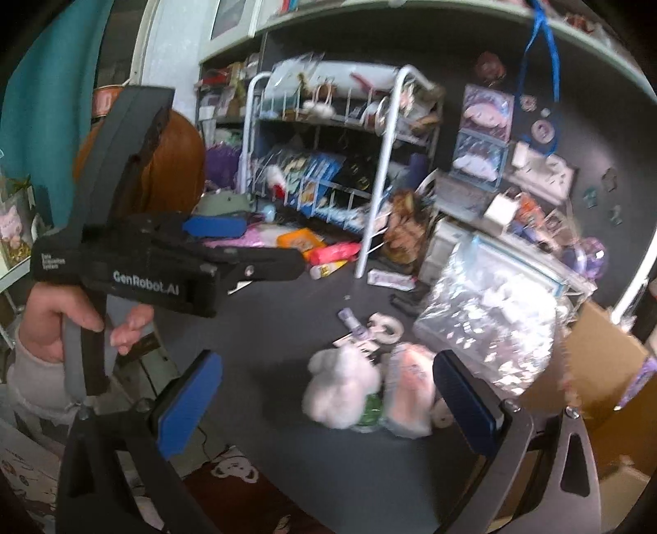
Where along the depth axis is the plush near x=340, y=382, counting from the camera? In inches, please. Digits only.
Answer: 7.6
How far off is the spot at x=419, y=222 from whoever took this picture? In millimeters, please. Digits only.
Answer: 428
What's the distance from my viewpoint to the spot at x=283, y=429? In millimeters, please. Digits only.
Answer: 209
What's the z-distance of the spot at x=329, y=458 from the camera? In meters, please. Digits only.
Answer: 0.188
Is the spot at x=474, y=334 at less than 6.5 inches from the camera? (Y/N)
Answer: N
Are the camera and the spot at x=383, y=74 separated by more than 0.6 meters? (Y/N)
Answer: N
